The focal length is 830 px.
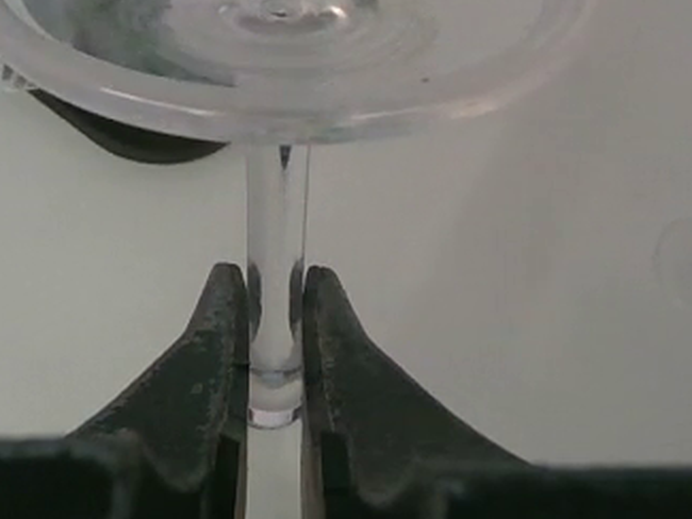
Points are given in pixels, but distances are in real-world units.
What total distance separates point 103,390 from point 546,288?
25.9 centimetres

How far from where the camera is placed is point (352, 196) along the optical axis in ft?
1.63

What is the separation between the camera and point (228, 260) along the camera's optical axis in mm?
464

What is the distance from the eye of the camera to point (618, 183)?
0.54m

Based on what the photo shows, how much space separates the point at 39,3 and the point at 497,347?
0.41 metres

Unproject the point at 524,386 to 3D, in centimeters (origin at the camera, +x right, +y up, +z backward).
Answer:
(9.9, -6.9, -47.7)

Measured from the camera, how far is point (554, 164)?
537mm

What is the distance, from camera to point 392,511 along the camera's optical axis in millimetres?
45

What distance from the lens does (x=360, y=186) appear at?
50.0 centimetres

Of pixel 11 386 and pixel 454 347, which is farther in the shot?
pixel 454 347

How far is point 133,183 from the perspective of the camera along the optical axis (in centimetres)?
46.6

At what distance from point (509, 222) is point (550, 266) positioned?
36mm

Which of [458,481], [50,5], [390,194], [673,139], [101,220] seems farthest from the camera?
[673,139]

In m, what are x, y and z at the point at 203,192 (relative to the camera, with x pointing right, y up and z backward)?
(-0.082, 0.039, -0.474)

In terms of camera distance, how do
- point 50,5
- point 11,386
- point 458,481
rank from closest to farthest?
point 458,481 → point 50,5 → point 11,386

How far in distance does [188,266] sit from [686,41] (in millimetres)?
400

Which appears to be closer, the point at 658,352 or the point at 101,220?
the point at 101,220

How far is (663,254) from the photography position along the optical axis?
0.53 meters

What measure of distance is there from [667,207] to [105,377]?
0.36m

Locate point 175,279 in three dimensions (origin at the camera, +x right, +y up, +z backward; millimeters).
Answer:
(-93, -11, -452)

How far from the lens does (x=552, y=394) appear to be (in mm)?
479

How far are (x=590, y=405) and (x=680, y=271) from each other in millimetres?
112

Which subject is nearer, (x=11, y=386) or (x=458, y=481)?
(x=458, y=481)
